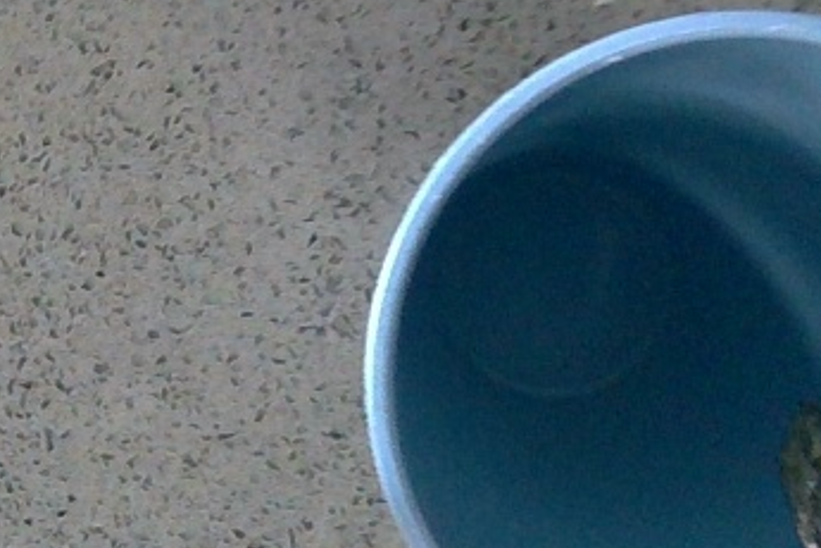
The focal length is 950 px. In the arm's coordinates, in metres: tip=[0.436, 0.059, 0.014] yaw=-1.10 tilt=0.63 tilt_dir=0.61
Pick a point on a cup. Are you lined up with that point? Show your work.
Cup: pixel (667, 368)
Going straight down, the gripper lands at: (368, 435)
Gap right in the image ≈ 0.062 m
Gap up in the image ≈ 0.004 m
Image right, in the arm's axes = (cos(yaw), sin(yaw)) = (cos(-1.10), sin(-1.10)) = (0.454, -0.891)
Image up, in the arm's axes = (-sin(yaw), cos(yaw)) = (0.891, 0.454)
Move = gap right × image right + gap up × image up = 0.062 × (0.454, -0.891) + 0.004 × (0.891, 0.454) = (0.032, -0.053) m
Goal = tip + move = (0.436, 0.059) + (0.032, -0.053) = (0.468, 0.006) m
Distance to move = √(0.032² + (-0.053)²) = 0.062 m
Lined up (within 0.02 m)? 0.062 ≥ 0.02, so no
